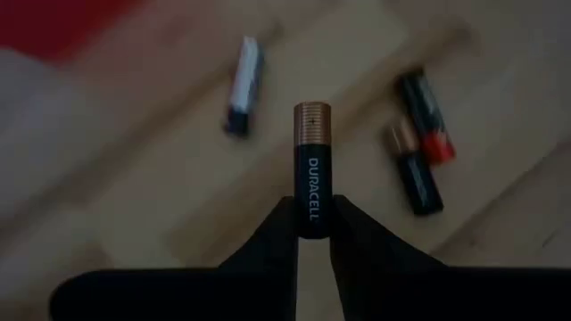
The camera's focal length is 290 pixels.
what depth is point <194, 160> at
15.1 cm.
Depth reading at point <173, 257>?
The depth is 14.5 cm.
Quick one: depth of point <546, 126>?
15.0 cm.
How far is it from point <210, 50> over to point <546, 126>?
It's about 18.4 cm.
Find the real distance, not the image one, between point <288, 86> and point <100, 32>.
Straight line: 11.2 cm.
